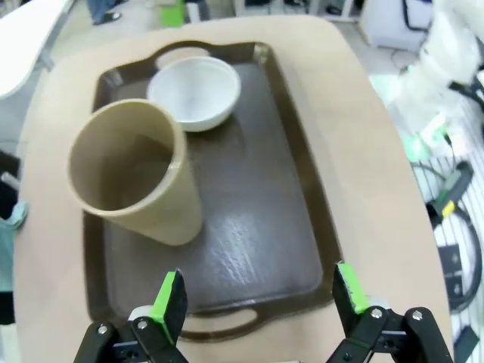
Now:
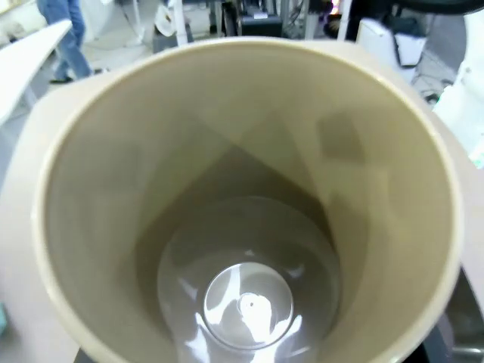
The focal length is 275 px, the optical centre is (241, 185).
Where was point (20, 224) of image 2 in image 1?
[44, 163]
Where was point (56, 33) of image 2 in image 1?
out of view
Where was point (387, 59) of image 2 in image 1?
[395, 19]
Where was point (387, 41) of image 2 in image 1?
[396, 2]
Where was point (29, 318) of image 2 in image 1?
[49, 224]
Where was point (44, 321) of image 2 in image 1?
[59, 224]
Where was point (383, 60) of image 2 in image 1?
[391, 20]
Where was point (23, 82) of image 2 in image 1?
[38, 43]
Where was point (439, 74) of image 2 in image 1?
hidden
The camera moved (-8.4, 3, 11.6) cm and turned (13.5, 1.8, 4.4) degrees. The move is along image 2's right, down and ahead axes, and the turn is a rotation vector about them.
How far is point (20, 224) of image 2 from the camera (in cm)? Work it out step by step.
In image 1: (44, 163)
Lens distortion: too large to triangulate
Depth ≈ 22.0 cm
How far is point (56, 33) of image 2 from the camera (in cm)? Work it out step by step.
In image 1: out of view, so can't triangulate
Depth ≈ 65.8 cm
